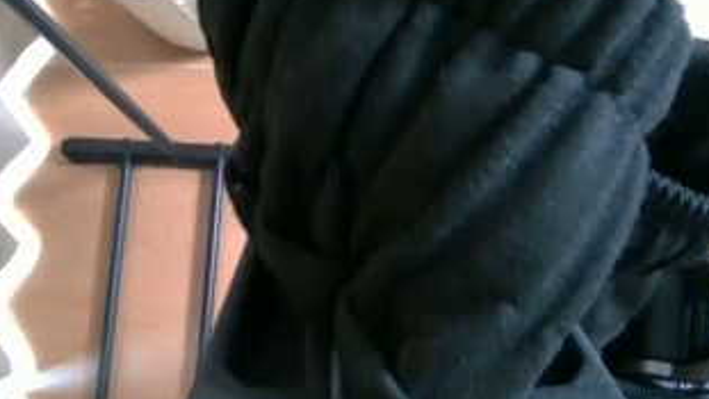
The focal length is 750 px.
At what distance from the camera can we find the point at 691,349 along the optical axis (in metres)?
1.00

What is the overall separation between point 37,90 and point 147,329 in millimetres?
487

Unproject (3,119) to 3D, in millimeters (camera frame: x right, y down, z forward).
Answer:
(-578, -131, 1181)

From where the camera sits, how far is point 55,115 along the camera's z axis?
130.6 centimetres

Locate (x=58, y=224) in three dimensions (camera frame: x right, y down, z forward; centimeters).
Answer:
(-52.0, 4.3, 126.6)

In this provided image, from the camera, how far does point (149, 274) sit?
4.069ft

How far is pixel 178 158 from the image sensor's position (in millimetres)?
1255

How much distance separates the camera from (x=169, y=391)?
1.20 m

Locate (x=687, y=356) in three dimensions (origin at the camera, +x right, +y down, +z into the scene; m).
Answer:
(0.438, 0.208, 1.000)

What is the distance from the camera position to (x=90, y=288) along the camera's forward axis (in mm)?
1242

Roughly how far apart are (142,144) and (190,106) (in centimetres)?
11.0

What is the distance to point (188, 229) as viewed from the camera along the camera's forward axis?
1.25 m

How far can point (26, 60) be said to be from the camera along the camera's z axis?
130.2 centimetres

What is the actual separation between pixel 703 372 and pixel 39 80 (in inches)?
46.03

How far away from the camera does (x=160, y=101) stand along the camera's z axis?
1.30m
